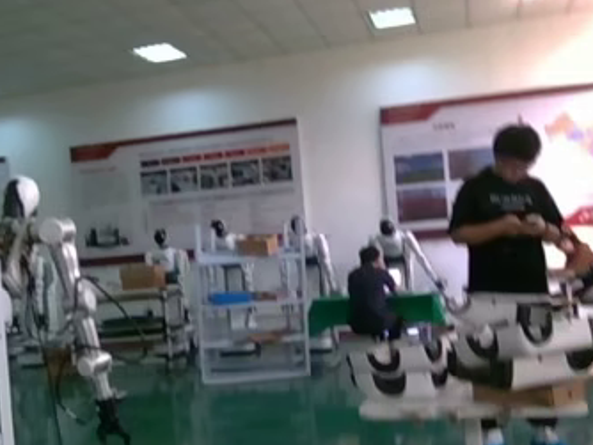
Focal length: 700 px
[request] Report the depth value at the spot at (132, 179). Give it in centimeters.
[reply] 777.3cm.
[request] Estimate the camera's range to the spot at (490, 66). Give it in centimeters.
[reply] 699.5cm.
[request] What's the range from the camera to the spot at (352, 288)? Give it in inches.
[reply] 221.9in.
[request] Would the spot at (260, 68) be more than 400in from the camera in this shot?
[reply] No.
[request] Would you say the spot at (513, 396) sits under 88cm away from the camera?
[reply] No.
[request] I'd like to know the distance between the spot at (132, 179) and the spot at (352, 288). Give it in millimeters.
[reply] 3266mm.
